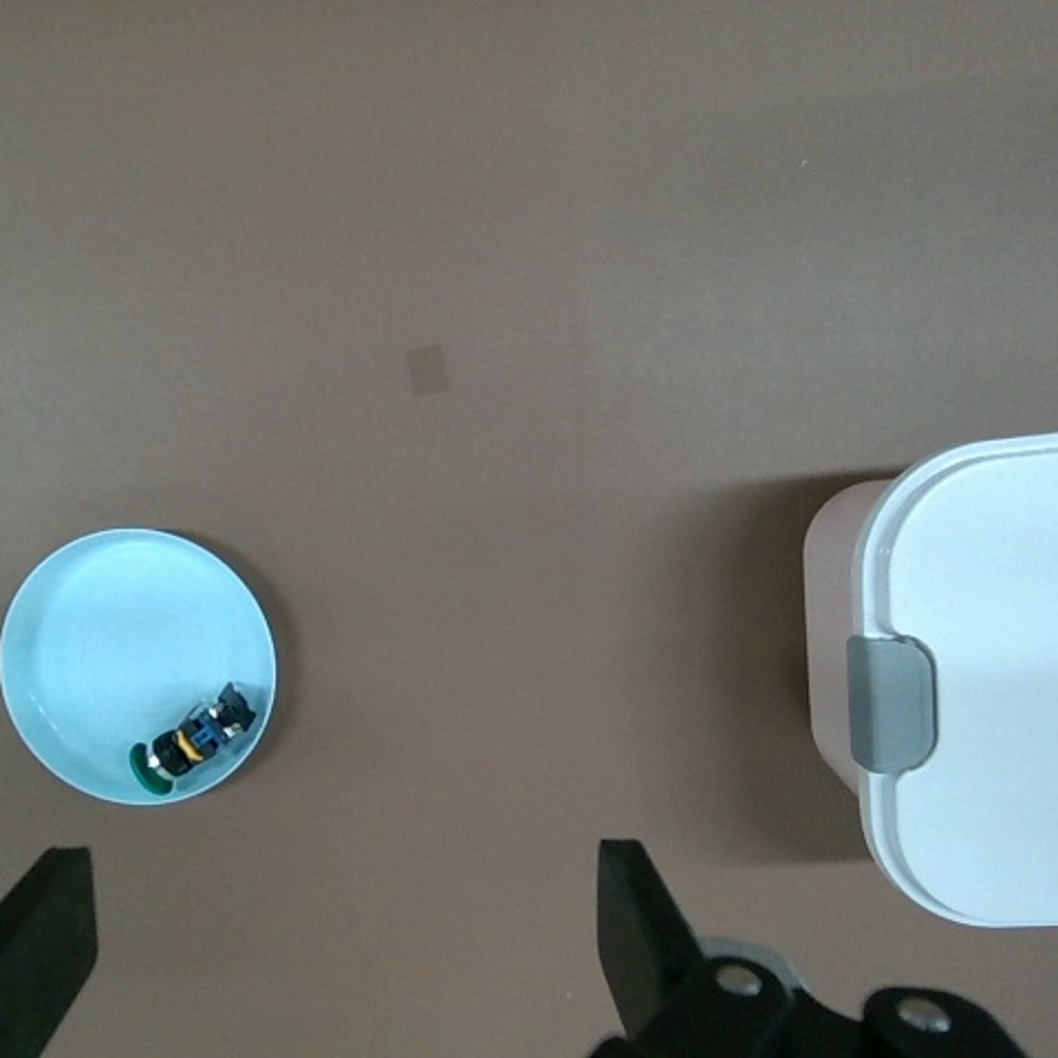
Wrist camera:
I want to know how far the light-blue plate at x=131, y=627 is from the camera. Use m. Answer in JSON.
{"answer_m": 0.573}

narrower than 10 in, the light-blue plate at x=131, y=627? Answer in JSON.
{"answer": true}

